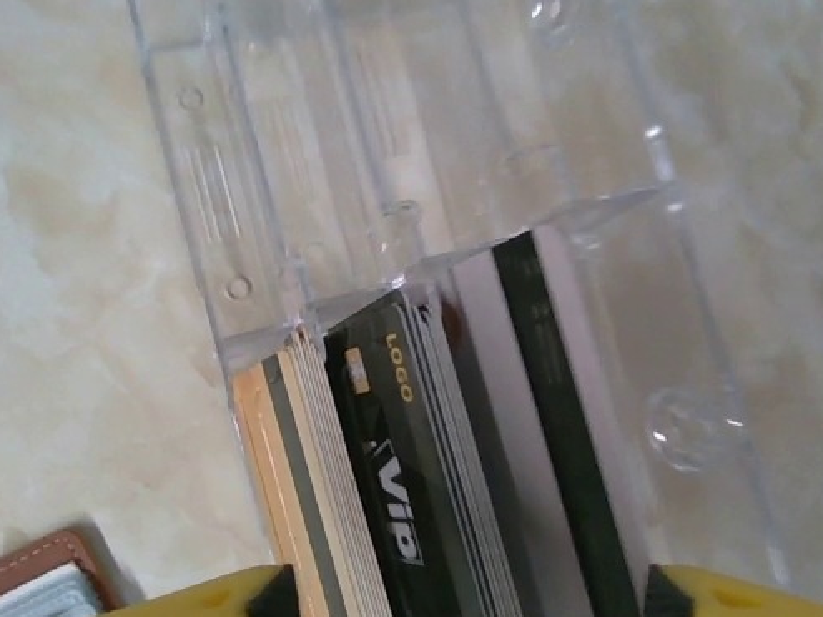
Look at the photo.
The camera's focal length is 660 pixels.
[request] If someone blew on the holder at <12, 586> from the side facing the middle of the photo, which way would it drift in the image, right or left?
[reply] left
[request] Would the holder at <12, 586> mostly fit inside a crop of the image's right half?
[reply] no
